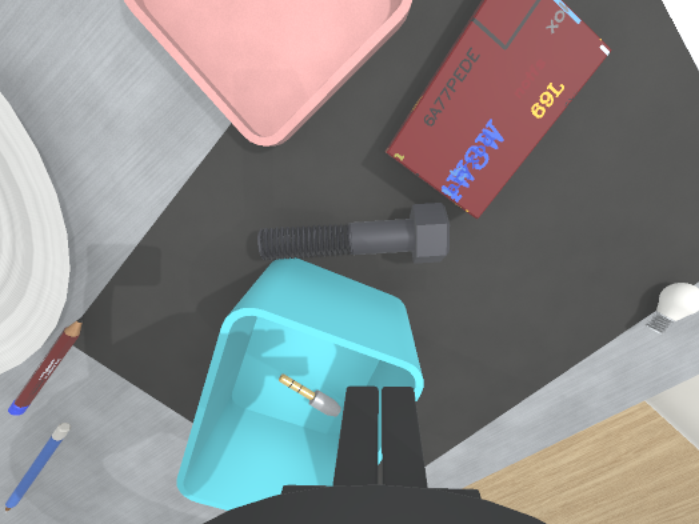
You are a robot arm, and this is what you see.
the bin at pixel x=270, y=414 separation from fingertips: 18.3 cm
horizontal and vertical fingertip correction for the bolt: left: 0.9 cm, up: 3.4 cm
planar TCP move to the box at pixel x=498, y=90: right: 5.7 cm, up: 10.8 cm
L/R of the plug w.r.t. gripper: left
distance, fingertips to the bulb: 22.1 cm
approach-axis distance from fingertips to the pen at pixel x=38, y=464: 10.3 cm
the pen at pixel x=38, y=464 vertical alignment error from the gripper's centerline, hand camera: down: 16.7 cm
